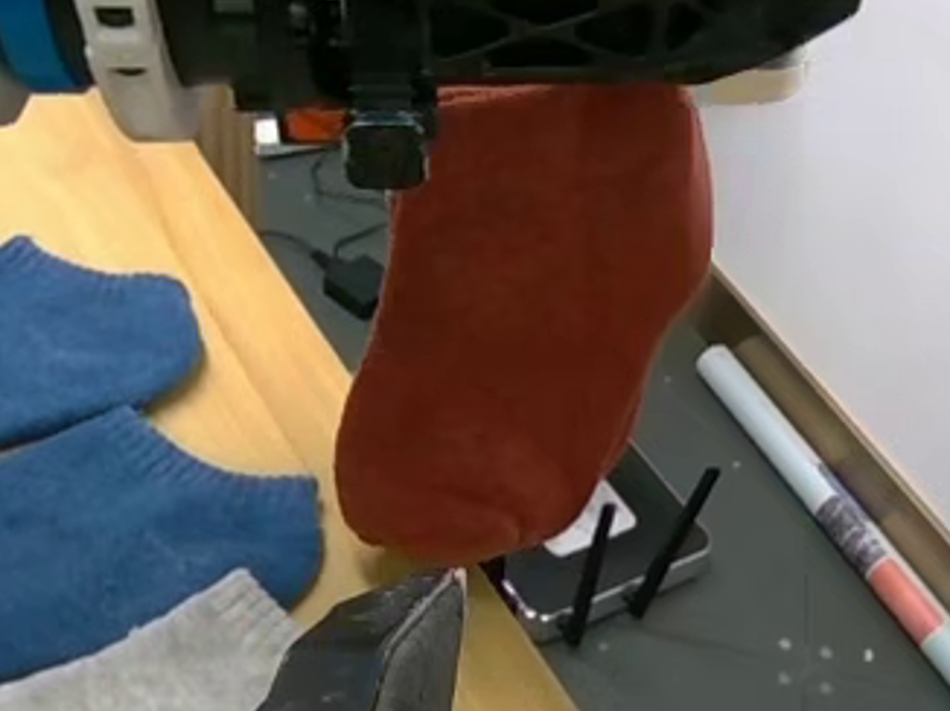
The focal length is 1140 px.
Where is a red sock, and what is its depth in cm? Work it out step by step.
Location: (563, 313)
Edges: (387, 284), (653, 350)
Size in pixels = sqrt((653 - 387)^2 + (350 - 284)^2) = 274 px
Real size ≈ 7.6 cm
Distance = focal length * real size / size in pixels = 1140 * 7.6 / 274 = 31.6 cm
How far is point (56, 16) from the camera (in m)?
0.181
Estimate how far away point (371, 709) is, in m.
0.074
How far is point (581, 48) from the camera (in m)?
0.185
